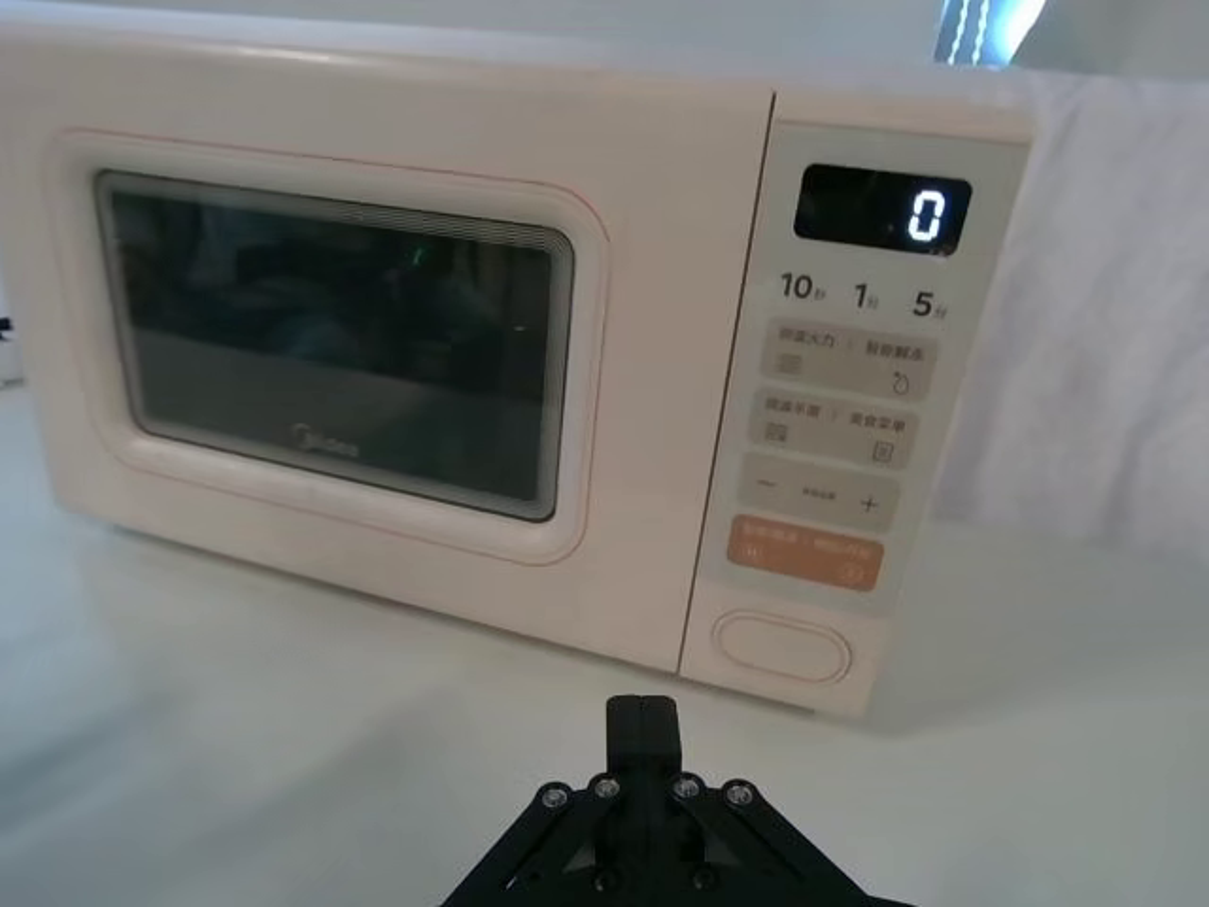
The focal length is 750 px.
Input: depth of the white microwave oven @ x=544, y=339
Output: Approximately 29.8 centimeters
